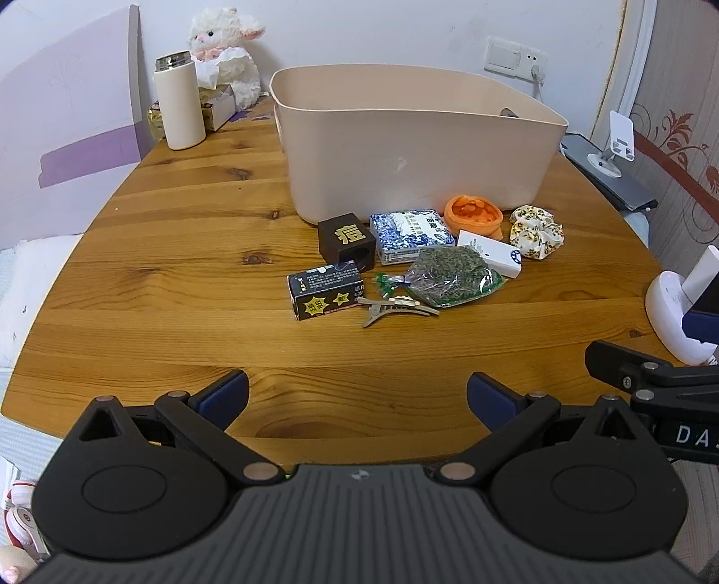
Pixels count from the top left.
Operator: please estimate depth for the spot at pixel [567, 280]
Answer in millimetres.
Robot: 283 mm
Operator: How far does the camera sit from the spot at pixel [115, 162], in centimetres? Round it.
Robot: 58 cm
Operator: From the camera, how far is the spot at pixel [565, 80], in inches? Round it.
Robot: 25 in
